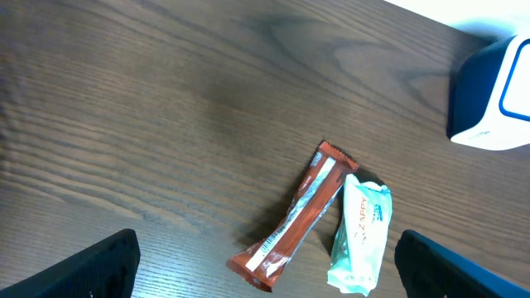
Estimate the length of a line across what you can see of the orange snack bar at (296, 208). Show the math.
Actual span ≈ 17.2 cm
Edges: (246, 280), (338, 150)
Span in pixels = √((338 - 246)² + (280 - 150)²) = 159 px
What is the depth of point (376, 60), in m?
0.352
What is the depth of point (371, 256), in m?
0.269
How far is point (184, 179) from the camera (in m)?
0.287
